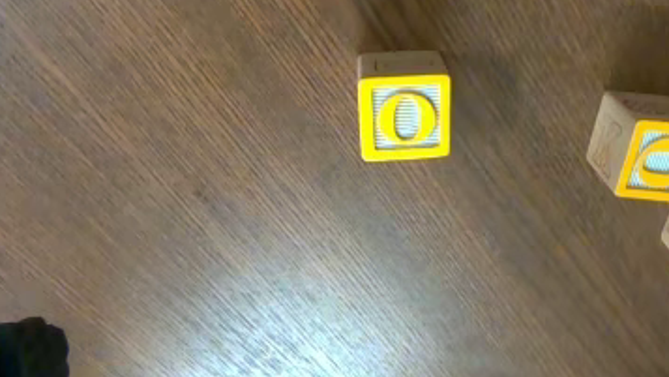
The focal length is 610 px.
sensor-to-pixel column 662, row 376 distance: 29cm.
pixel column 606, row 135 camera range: 22cm.
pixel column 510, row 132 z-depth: 23cm.
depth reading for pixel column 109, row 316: 28cm.
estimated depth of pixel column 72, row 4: 22cm.
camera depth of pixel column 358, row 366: 29cm.
